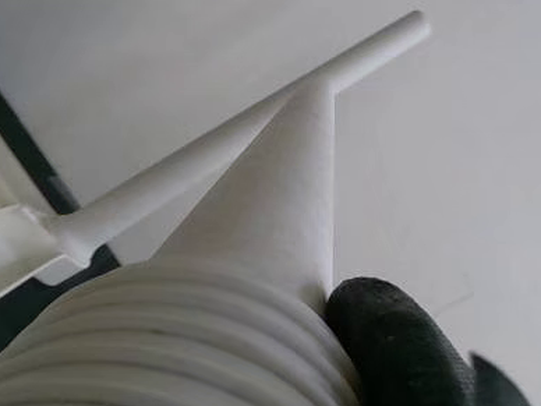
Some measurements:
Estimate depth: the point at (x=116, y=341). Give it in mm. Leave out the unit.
74
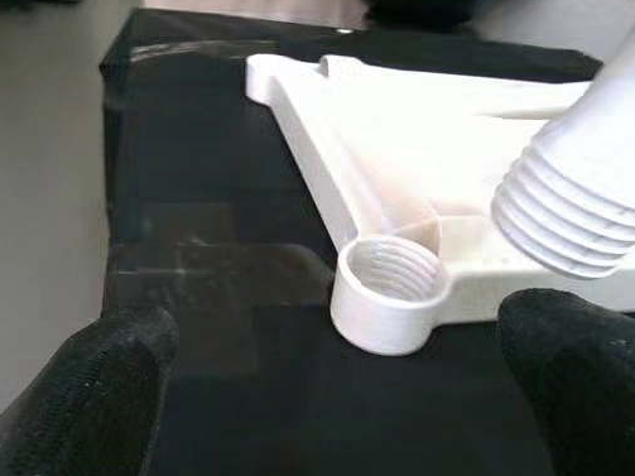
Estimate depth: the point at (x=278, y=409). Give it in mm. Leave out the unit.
217
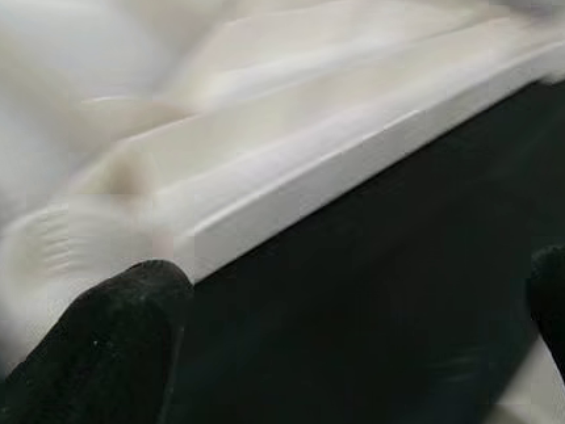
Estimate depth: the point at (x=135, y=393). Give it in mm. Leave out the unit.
75
